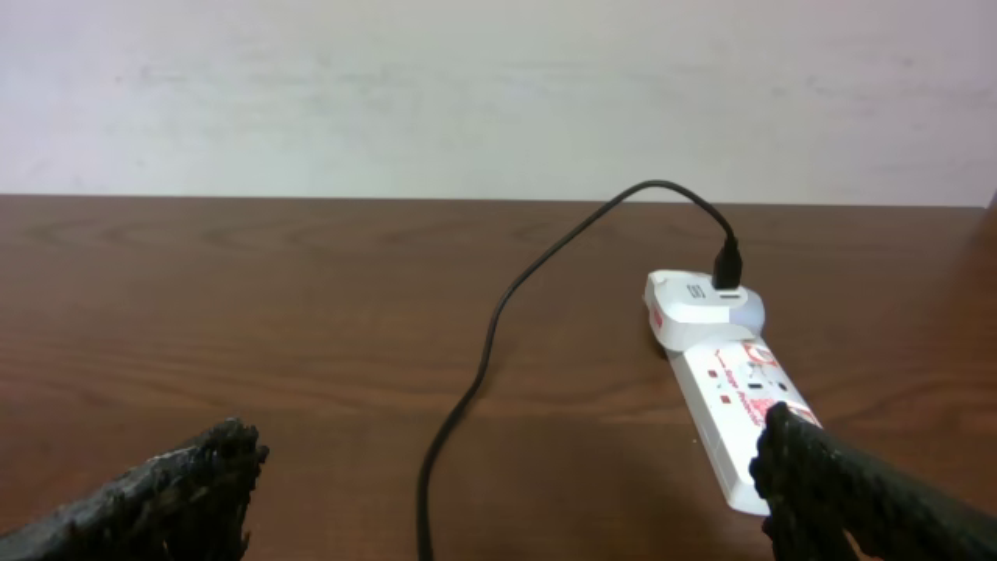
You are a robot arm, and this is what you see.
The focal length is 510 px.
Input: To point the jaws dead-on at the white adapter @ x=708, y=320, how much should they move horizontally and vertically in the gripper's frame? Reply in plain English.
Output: The gripper should go 13.1 centimetres to the right and 8.2 centimetres down.
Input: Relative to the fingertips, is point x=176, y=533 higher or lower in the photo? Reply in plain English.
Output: Point x=176, y=533 is lower in the photo.
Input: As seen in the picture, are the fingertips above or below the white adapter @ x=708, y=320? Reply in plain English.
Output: The fingertips appear below the white adapter @ x=708, y=320 in the picture.
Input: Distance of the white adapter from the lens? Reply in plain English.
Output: Around 31.2 centimetres.
